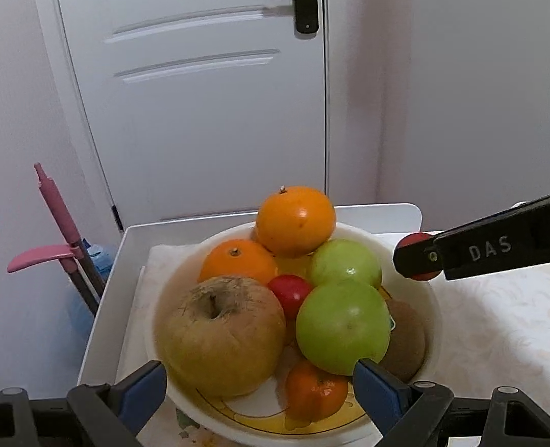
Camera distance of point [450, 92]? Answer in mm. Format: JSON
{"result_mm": 737}
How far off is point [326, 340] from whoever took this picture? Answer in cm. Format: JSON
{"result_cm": 17.7}
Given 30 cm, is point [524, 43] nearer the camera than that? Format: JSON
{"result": false}
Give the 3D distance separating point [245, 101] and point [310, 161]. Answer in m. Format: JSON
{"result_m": 0.302}
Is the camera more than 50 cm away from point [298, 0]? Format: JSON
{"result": true}
